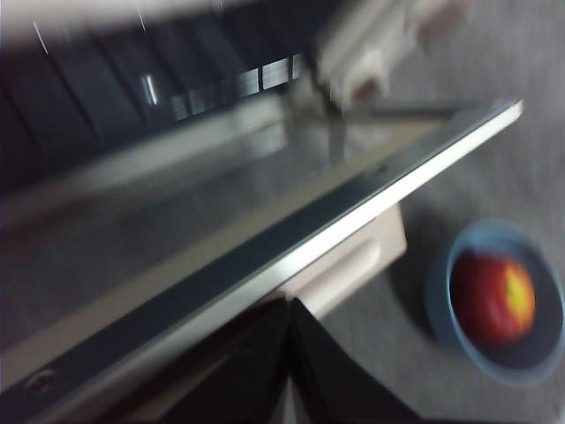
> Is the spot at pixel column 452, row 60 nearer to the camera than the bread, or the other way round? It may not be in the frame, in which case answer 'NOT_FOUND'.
NOT_FOUND
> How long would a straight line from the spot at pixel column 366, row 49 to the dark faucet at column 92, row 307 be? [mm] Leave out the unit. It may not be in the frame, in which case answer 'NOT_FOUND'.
NOT_FOUND
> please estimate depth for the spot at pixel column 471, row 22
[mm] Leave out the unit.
493
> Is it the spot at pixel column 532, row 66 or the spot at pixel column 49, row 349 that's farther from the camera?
spot at pixel column 532, row 66
